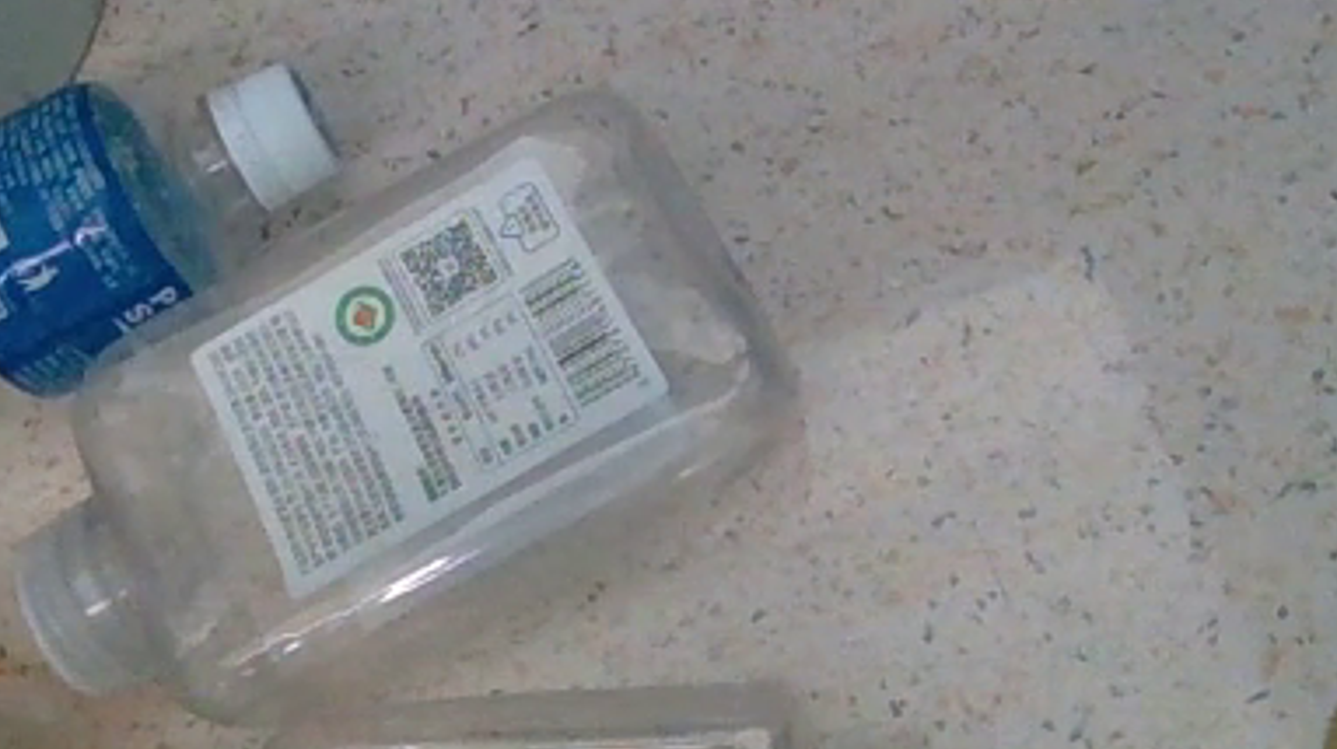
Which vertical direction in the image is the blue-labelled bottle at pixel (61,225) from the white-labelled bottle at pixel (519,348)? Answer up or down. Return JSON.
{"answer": "up"}
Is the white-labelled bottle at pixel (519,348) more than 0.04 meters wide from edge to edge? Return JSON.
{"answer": true}
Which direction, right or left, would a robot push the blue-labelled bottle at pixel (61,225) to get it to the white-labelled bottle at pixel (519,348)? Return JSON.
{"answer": "right"}
